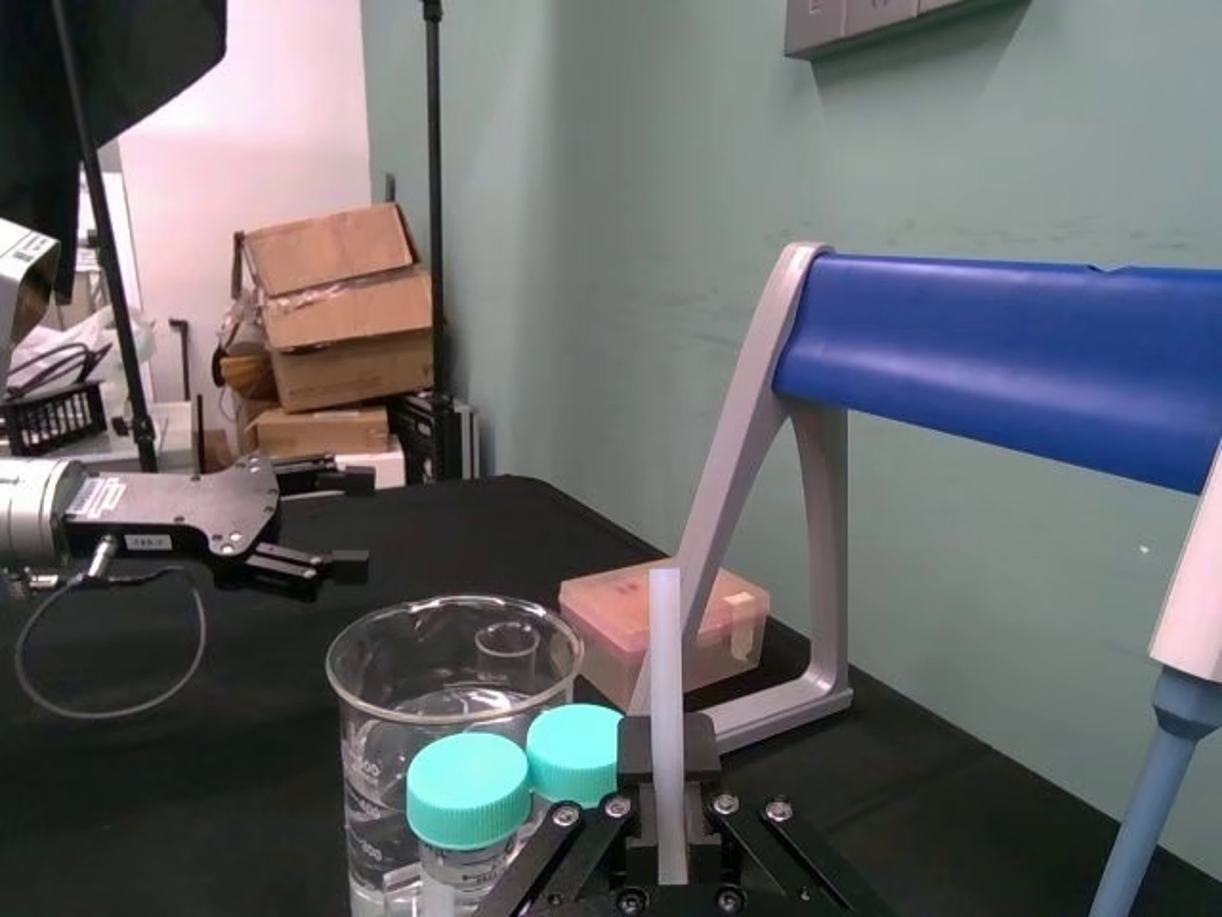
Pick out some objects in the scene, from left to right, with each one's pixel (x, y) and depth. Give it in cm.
1. cardboard box: [29, 260], 31.2 cm
2. black plastic basket: [33, 425], 115.3 cm
3. cardboard box: [277, 432], 174.4 cm
4. cardboard box: [344, 298], 177.9 cm
5. glass beaker: [405, 677], 31.9 cm
6. black light stand: [440, 390], 133.7 cm
7. vial with turquoise cap: [468, 795], 20.1 cm
8. vial with turquoise cap: [571, 749], 22.2 cm
9. pink plastic box: [610, 610], 46.9 cm

